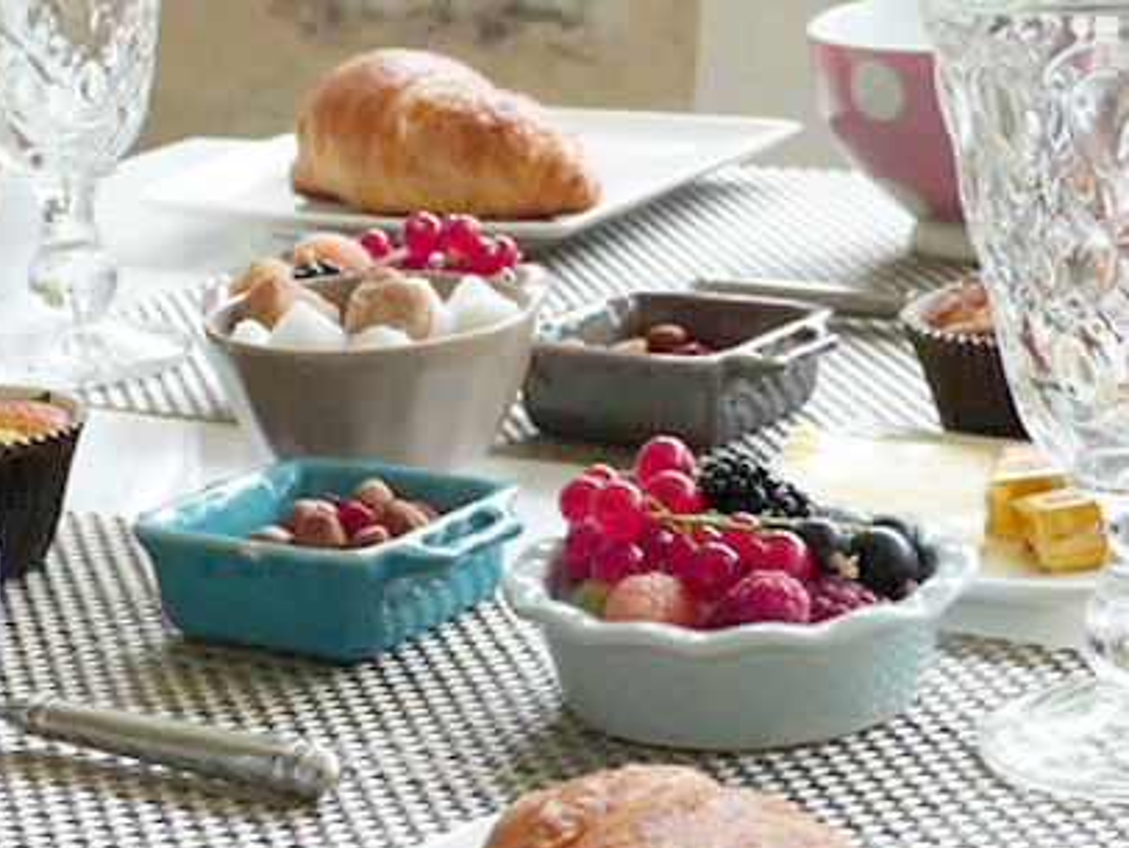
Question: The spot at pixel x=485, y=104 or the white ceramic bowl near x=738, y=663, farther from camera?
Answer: The spot at pixel x=485, y=104

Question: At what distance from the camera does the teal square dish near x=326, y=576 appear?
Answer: Roughly 1.23 metres

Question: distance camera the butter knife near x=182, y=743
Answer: Roughly 1.16 metres

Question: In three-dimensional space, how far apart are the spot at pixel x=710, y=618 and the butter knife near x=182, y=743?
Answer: Roughly 0.15 metres

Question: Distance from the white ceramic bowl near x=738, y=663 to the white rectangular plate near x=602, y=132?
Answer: Roughly 0.85 metres

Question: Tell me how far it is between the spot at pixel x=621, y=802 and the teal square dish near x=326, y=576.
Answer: Roughly 0.26 metres

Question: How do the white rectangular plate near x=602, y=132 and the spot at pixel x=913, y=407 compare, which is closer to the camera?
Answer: The spot at pixel x=913, y=407

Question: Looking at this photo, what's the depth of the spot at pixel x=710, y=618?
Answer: Roughly 1.18 metres

